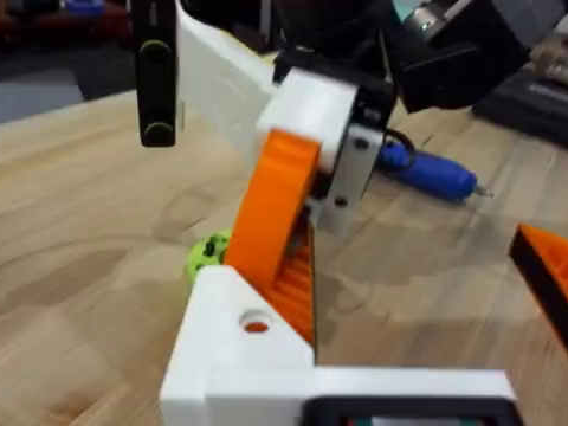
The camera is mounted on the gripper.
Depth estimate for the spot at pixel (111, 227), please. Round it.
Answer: roughly 42 centimeters
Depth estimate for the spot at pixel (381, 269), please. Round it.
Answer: roughly 41 centimeters
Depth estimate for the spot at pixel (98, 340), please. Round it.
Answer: roughly 32 centimeters
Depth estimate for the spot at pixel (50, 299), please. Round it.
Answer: roughly 35 centimeters
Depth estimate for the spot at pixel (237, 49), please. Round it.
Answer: roughly 21 centimeters
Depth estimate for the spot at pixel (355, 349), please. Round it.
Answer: roughly 33 centimeters
